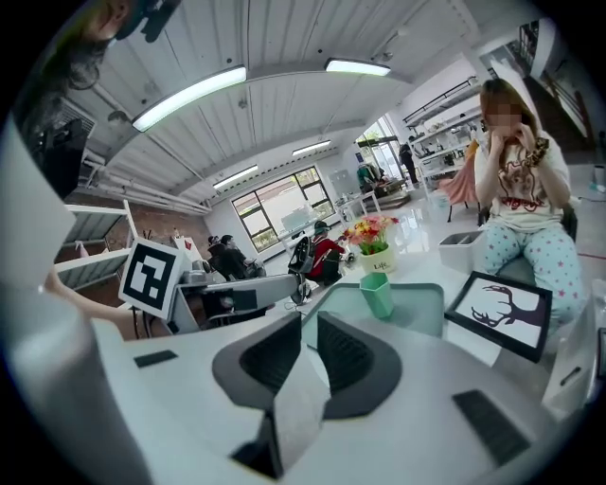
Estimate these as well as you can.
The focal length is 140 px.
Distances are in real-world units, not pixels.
What's the spatial distance between the point at (215,171) and the point at (417,152)? Tell me briefly.
My estimate is 4.44 meters.
Do you think the point at (417,152) or the point at (258,337) is closer to the camera? Tell me briefly.
That would be the point at (258,337).
what's the real distance the point at (207,189) to the point at (316,204)
Tell me briefly.
~3.31 meters
What's the z-distance of the point at (384,211) from the camera? Tell me briefly.
Roughly 3.57 meters.
What depth would a depth sensor at the camera report for the point at (316,204)? Tell me briefly.
Looks like 4.70 meters.
what is distance of the point at (207,189) to the camera
Tell me briefly.
It's roughly 3.30 meters from the lens.
